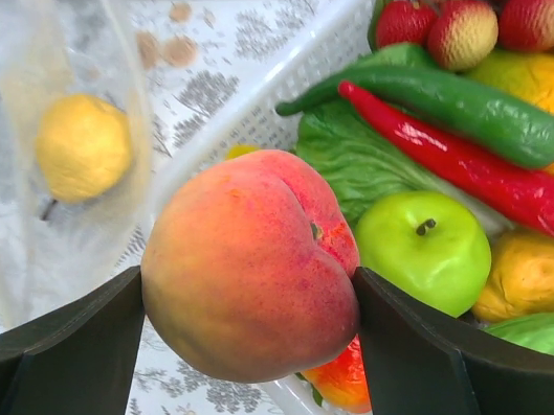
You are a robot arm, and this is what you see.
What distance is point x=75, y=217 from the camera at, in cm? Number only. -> 38.8
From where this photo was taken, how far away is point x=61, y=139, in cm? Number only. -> 29.8
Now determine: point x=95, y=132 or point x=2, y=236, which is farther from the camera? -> point x=2, y=236
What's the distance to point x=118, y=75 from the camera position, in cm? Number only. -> 39.5
